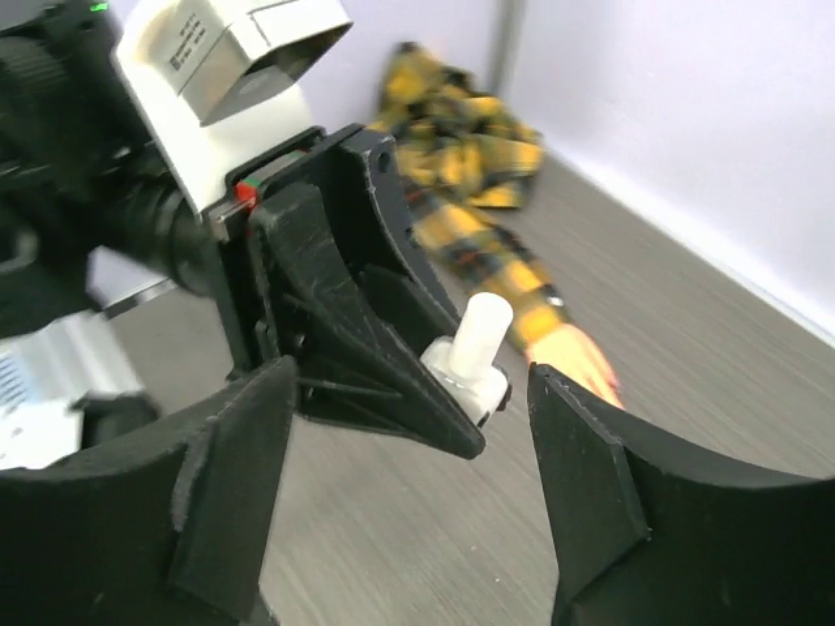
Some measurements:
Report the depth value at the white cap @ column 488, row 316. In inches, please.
Around 6.7 inches.
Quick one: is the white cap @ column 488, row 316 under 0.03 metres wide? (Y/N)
Y
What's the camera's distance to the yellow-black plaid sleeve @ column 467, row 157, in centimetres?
Estimated at 72.7 centimetres.
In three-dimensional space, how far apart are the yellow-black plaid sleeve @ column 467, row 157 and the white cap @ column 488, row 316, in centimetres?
Looks like 60.1 centimetres.
